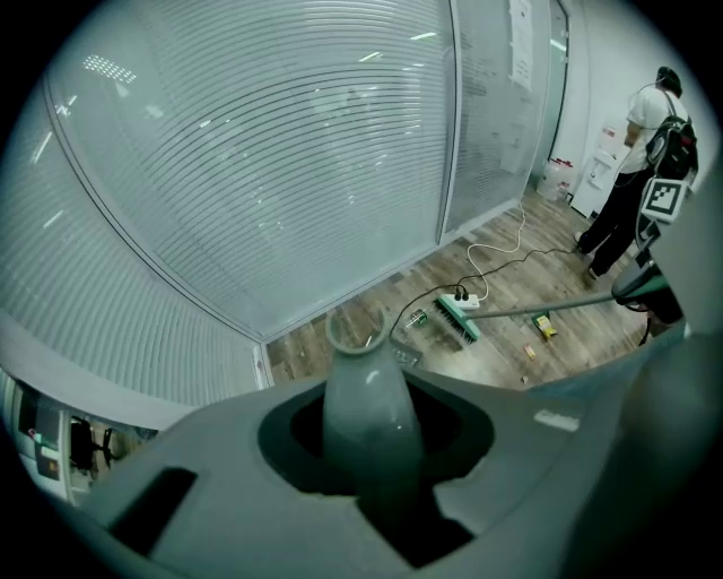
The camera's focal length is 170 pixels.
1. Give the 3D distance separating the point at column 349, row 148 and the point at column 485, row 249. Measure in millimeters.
It comes to 1054 mm.
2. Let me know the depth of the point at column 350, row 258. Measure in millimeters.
About 806 mm from the camera.
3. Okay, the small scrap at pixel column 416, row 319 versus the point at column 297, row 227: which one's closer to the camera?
The point at column 297, row 227, I think.
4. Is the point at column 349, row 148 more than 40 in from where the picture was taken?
No.
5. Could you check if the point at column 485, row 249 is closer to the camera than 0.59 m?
No.
